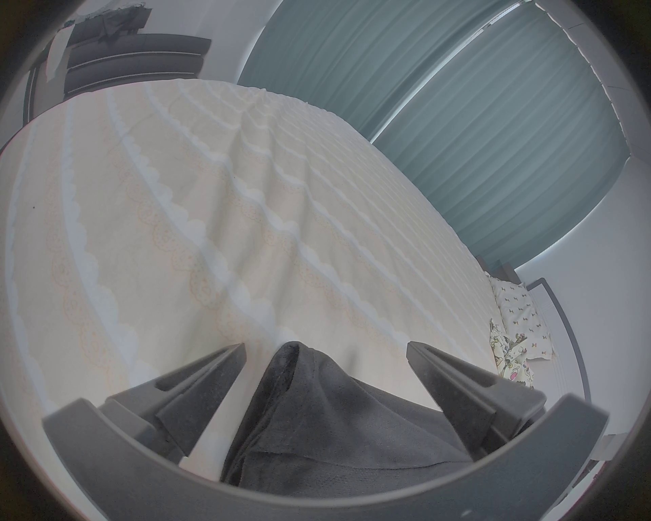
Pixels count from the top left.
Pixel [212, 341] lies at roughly eighty-two millimetres from the camera.
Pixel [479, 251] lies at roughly one thousand two hundred ninety-eight millimetres from the camera.
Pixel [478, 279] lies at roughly seven hundred thirty-nine millimetres from the camera.
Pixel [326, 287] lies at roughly one hundred fifty-five millimetres from the camera.
